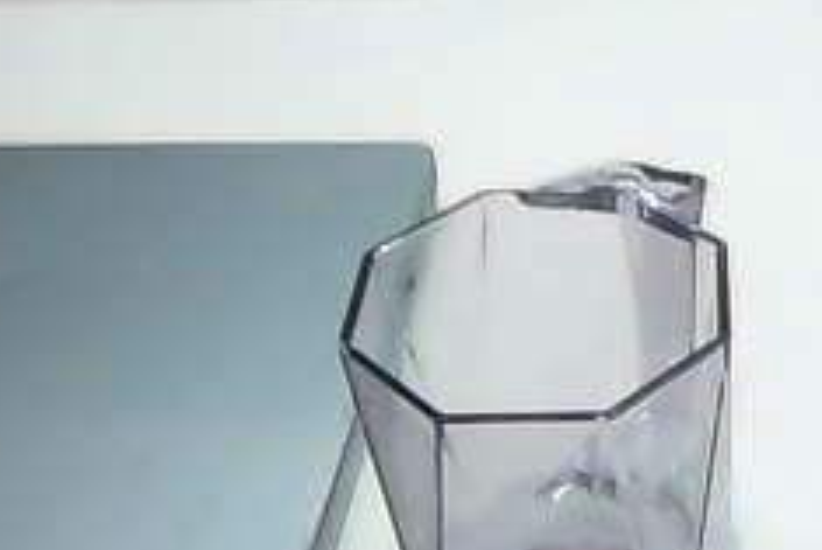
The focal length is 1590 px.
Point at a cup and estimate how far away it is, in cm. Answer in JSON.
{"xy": [533, 334], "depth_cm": 37.3}
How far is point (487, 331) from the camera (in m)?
0.37
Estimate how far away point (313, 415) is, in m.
0.42
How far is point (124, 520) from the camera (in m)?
0.39
